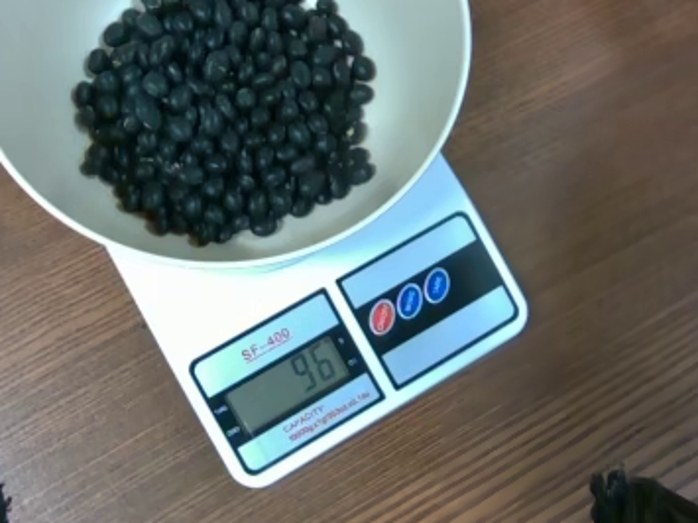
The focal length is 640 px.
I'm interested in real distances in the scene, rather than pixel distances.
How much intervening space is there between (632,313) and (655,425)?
2.15 inches

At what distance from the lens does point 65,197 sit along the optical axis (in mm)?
219

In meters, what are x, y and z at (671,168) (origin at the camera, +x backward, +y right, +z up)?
(-0.338, 0.166, 0.048)

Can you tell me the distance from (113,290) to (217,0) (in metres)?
0.14

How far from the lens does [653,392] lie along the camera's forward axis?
1.031 ft

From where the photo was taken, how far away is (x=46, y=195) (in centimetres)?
19.7

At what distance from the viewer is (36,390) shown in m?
0.28

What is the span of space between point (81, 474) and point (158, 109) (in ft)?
0.53

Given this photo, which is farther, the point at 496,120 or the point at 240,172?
the point at 496,120

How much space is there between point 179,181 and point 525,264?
0.17 meters

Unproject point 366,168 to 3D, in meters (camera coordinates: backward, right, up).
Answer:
(-0.263, 0.007, 0.038)

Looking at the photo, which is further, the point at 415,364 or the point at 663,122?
the point at 663,122

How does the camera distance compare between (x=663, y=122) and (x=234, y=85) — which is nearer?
(x=234, y=85)

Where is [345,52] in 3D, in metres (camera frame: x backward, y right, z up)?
(-0.278, -0.002, 0.090)

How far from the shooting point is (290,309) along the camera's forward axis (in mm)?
276

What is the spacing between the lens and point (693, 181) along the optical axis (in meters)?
0.34

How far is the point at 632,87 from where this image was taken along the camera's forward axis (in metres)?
0.34

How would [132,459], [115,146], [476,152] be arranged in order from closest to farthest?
[115,146] → [132,459] → [476,152]

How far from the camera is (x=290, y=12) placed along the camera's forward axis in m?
0.27

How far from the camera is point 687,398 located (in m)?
0.32

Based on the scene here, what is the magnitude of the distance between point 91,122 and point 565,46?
0.795 ft

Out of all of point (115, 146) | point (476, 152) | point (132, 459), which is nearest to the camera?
point (115, 146)

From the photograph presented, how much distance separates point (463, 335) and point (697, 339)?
0.12 metres
